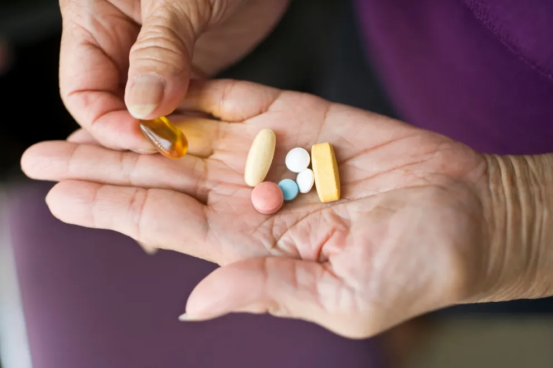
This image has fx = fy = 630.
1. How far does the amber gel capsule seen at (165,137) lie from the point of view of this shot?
around 205 mm
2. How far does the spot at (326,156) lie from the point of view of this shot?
around 206 mm
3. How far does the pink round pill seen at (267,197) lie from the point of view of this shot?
around 198 mm
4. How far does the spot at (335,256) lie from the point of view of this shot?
around 183 mm
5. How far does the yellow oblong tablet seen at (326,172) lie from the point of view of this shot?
around 201 mm
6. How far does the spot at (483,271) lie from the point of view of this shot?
around 182 mm
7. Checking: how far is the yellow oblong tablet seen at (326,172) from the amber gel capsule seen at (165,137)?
around 53 mm
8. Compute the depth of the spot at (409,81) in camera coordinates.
around 256 mm
